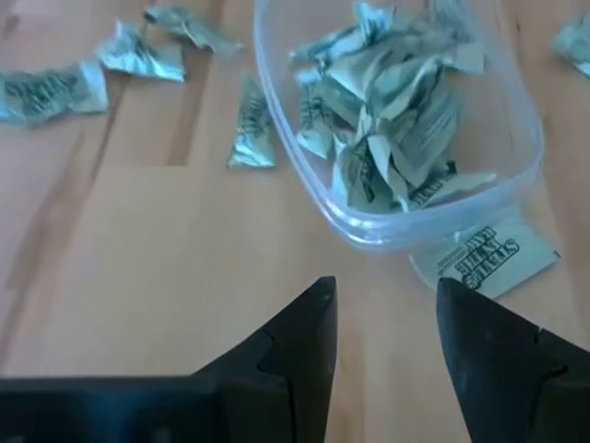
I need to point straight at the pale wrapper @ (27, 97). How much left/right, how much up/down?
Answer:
Left 178 millimeters / up 48 millimeters.
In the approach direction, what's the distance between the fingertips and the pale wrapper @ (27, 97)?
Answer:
Roughly 115 millimeters.
